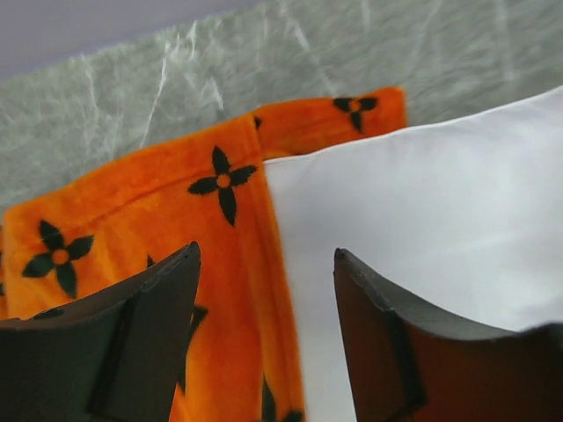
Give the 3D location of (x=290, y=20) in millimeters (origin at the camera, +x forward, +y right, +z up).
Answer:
(331, 10, 187)

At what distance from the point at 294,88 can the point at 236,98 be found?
0.056 meters

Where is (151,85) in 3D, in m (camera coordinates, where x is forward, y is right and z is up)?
(0.313, -0.117, 0.117)

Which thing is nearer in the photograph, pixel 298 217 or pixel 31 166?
pixel 298 217

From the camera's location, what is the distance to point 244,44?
325 mm

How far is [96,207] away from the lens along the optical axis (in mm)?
232

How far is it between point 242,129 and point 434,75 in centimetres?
21.9

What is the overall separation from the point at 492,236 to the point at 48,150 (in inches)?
14.64

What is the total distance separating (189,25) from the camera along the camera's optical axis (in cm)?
31.9

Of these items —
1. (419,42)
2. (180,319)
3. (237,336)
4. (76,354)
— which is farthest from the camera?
(419,42)

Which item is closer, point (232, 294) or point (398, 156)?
point (232, 294)

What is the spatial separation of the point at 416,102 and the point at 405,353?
0.328 m

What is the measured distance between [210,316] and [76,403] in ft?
0.486

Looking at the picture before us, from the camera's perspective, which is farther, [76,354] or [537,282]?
[537,282]

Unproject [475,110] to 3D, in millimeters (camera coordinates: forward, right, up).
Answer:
(346, 198, 105)

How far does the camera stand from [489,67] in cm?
35.1

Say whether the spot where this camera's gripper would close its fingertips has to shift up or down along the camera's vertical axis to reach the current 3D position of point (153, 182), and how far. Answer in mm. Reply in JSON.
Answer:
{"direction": "up", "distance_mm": 39}

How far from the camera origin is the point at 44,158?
0.982 feet

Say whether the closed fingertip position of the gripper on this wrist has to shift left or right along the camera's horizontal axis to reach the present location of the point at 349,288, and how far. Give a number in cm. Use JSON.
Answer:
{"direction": "right", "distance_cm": 2.9}

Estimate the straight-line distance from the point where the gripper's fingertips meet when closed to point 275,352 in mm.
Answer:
94

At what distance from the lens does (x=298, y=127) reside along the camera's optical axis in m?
0.279

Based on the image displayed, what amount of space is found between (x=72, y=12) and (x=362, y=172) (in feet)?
0.953

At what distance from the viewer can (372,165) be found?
258 mm

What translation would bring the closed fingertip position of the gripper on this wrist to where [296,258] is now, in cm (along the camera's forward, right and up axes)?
(8.2, 1.7, -1.2)

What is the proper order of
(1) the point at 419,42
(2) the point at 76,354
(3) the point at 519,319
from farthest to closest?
(1) the point at 419,42, (3) the point at 519,319, (2) the point at 76,354

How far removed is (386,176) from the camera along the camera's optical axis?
0.256 m

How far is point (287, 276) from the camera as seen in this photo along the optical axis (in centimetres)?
22.6
